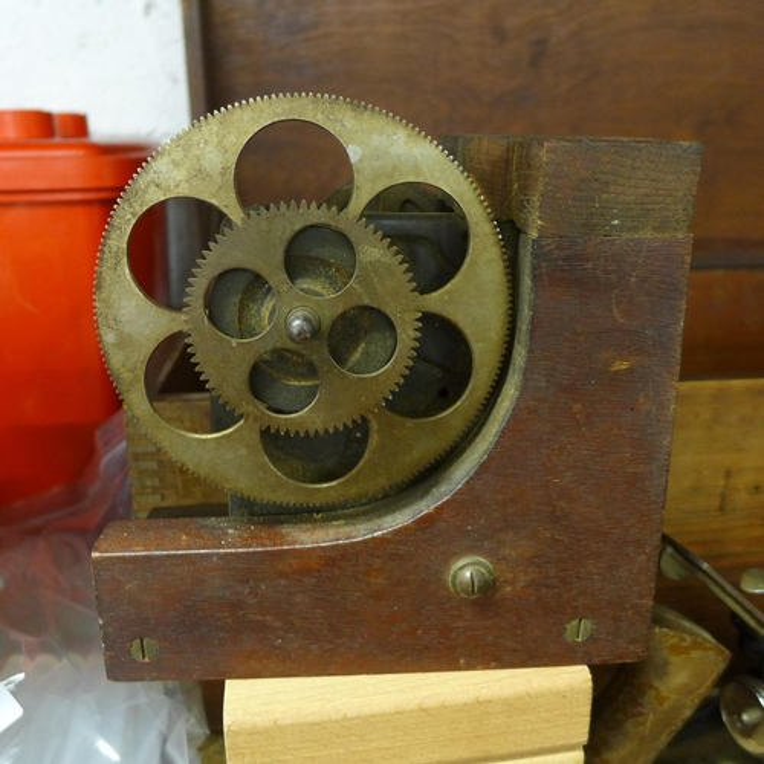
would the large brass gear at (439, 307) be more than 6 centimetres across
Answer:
Yes.
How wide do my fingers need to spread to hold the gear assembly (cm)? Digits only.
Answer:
10.9
